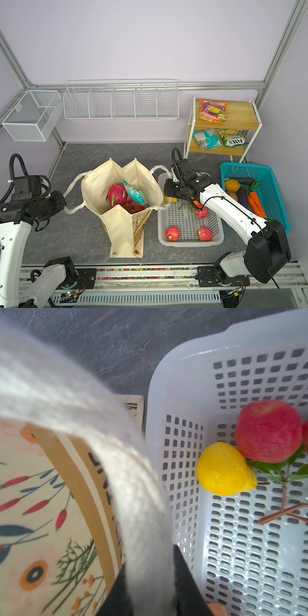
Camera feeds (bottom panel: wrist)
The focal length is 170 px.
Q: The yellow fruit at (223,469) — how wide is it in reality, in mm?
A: About 50 millimetres, judging by the image.
